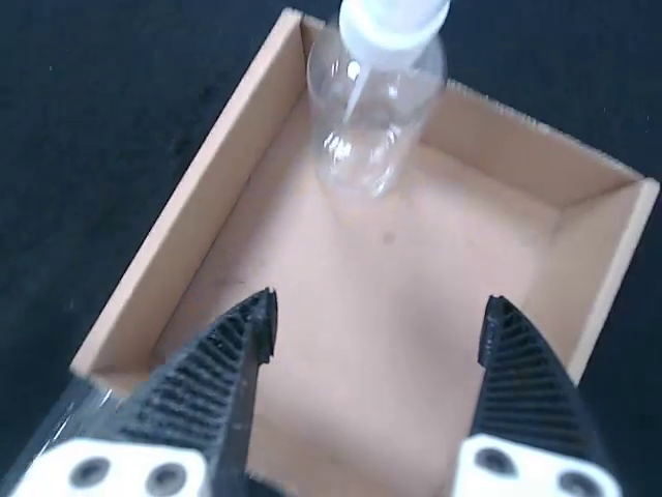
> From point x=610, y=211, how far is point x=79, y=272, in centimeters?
Looks like 23.8 centimeters.
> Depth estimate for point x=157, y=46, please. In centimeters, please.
The camera is 24.3 centimeters from point x=157, y=46.
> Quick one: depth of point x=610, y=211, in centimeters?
19.2 centimeters, roughly.
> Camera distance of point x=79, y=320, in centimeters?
22.2 centimeters or so.
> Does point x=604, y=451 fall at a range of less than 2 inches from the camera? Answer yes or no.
no
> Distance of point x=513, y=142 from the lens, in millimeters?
Around 198 millimeters.
